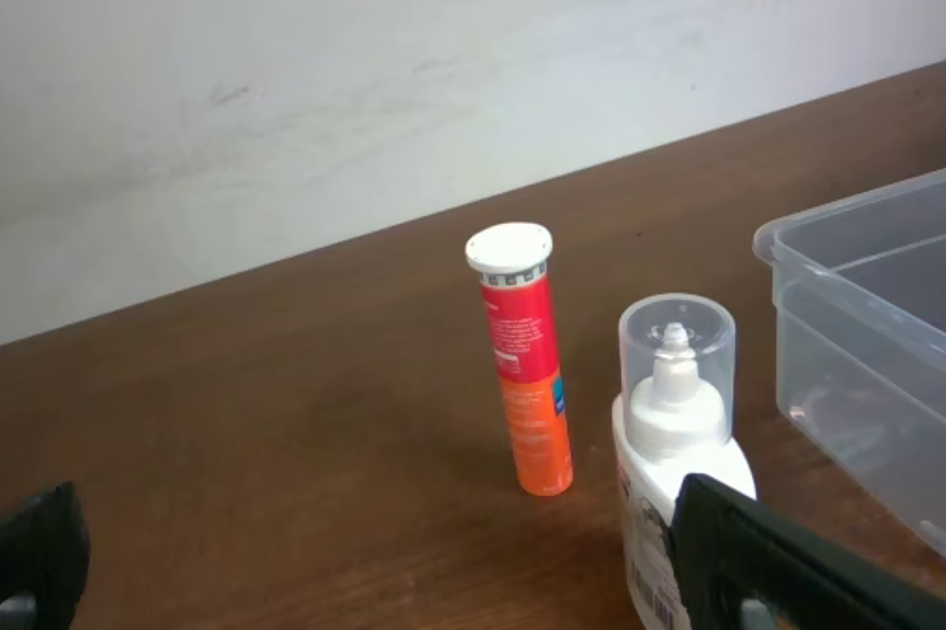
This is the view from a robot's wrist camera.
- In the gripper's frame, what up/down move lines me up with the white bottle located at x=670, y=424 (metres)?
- down: 0.040 m
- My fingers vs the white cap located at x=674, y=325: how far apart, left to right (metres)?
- right: 0.081 m
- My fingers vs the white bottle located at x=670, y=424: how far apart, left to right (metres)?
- right: 0.085 m
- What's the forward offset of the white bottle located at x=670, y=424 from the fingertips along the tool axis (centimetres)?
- roughly 7.3 cm
